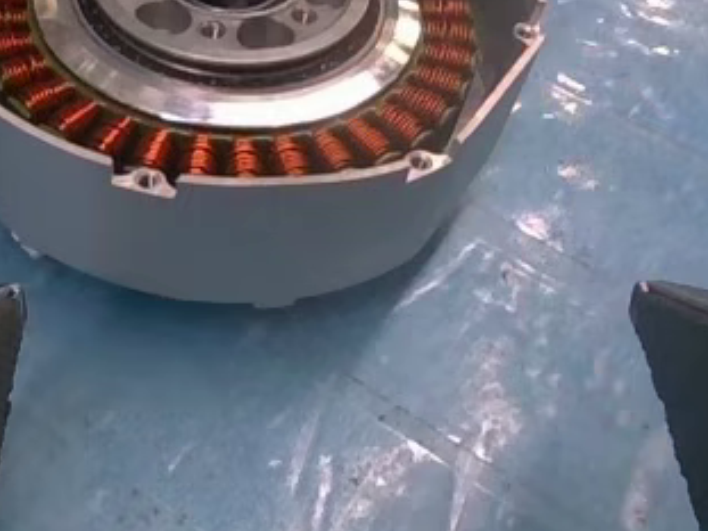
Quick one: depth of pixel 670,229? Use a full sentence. The depth of pixel 670,229 is 0.16 meters.
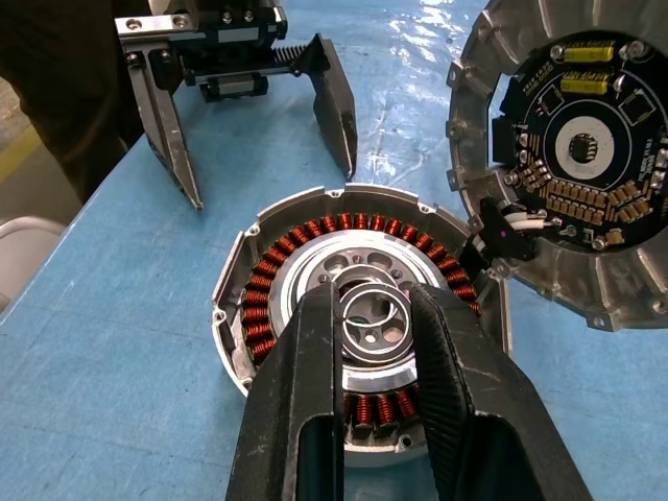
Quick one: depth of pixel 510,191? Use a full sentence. The depth of pixel 510,191 is 0.13 meters.
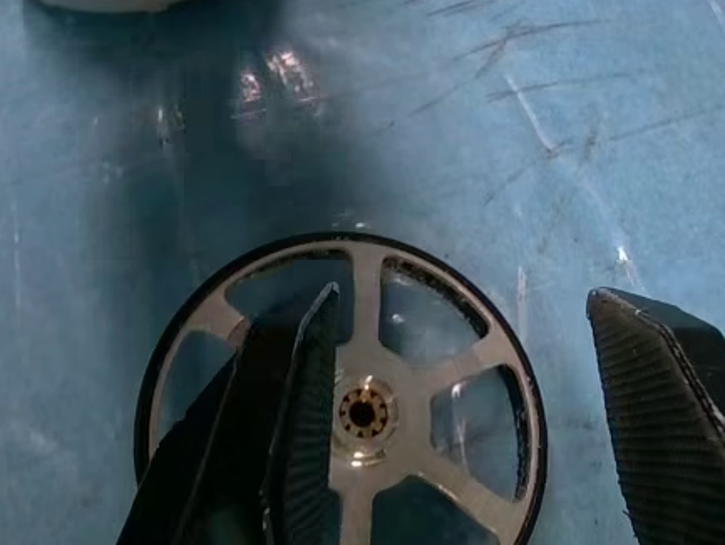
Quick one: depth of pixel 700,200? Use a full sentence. The depth of pixel 700,200 is 0.18 meters.
